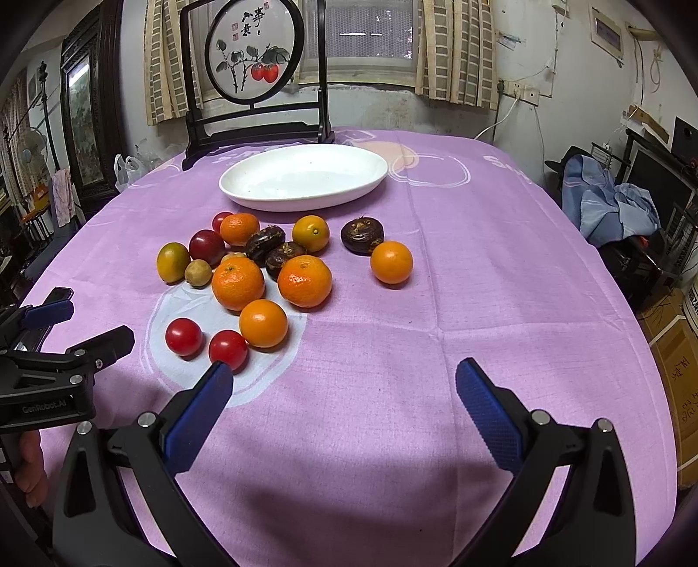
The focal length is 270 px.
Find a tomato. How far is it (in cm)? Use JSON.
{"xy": [228, 348], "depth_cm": 16.4}
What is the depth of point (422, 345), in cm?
18.9
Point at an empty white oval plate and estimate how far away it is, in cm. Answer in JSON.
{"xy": [303, 177], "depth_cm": 40.9}
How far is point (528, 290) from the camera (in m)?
0.220
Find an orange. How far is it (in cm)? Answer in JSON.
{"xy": [391, 262], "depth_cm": 22.0}
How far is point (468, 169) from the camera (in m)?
0.426
